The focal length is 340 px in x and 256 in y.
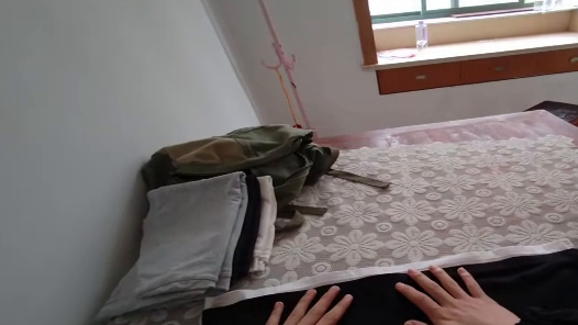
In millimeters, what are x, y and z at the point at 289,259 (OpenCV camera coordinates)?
(3, 213, 578)

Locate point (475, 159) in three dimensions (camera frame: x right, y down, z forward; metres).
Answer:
(0.427, -0.014, 0.718)

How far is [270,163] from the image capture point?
2.511 feet

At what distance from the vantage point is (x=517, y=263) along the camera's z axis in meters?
0.409

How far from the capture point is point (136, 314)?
0.575 meters

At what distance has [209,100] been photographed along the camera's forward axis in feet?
5.248

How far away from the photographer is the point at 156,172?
0.794 meters

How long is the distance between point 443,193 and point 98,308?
1.962ft

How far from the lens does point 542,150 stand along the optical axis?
2.271 ft

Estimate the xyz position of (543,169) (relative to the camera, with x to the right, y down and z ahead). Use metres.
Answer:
(0.534, 0.015, 0.612)

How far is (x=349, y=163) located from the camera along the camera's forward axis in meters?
0.838

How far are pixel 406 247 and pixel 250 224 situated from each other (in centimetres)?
26.7

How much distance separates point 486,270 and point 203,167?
0.575 meters

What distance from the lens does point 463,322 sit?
33.2 centimetres

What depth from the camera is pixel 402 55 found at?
1.997 m
